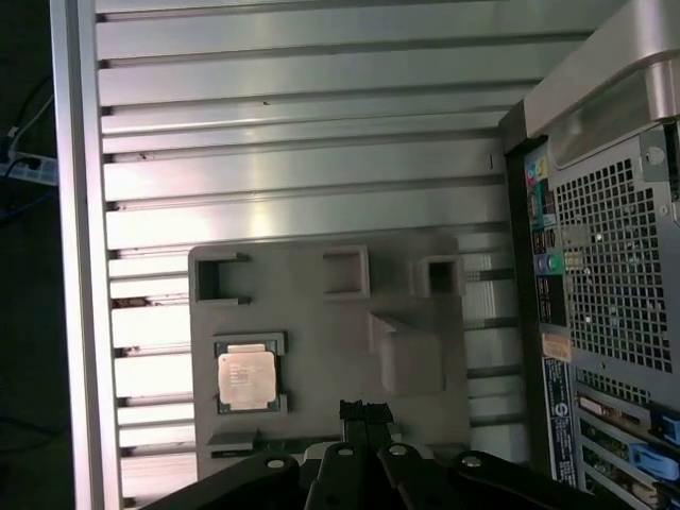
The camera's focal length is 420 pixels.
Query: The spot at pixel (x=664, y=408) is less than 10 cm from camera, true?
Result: Nope
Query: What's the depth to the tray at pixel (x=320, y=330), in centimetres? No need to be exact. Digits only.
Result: 33
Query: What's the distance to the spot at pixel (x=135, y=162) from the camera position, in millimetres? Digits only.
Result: 342
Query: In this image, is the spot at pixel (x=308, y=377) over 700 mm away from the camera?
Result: Nope
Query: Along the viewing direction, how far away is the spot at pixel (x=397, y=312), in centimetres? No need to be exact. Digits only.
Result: 34
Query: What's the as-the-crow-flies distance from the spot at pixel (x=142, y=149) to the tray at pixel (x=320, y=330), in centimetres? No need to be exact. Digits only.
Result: 21
